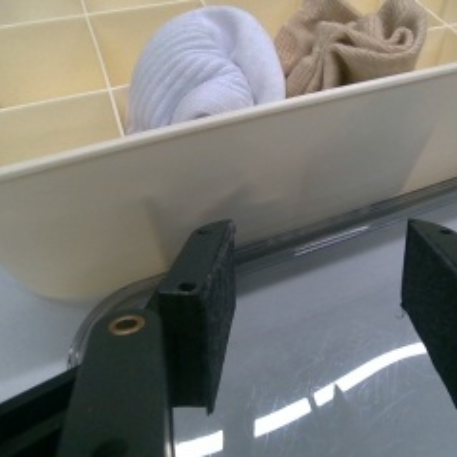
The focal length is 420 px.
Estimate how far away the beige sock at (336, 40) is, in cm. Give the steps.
True size ≈ 5.5 cm
Opposite edges: (278, 53), (425, 21)
Size in the image = √((425 - 278)² + (53 - 21)²) = 150 px
Distance from the camera = focal length · true size / size in the image = 420 · 5.5 / 150 = 15.4 cm
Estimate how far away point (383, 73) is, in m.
0.143
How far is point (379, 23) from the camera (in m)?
0.151
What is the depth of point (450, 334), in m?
0.078
